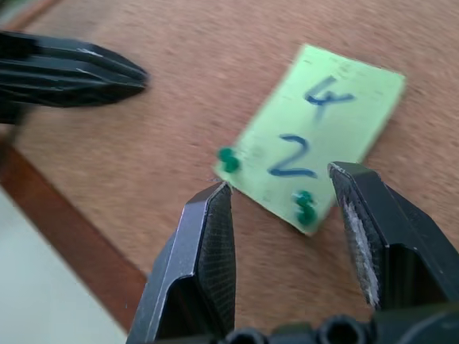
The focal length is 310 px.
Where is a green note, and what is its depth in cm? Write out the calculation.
Location: (330, 107)
Opposite edges: (268, 99), (362, 160)
Size in the image = √((362 - 268)² + (160 - 99)²) = 112 px
True size ≈ 5.4 cm
Depth = focal length · true size / size in the image = 310 · 5.4 / 112 = 14.9 cm
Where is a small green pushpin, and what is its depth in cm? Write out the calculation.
Location: (225, 154)
Opposite edges: (222, 147), (234, 171)
Size in the image = √((234 - 222)² + (171 - 147)²) = 27 px
True size ≈ 1.2 cm
Depth = focal length · true size / size in the image = 310 · 1.2 / 27 = 13.8 cm
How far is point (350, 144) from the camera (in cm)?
13.9
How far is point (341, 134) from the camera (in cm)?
14.2
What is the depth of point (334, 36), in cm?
17.3
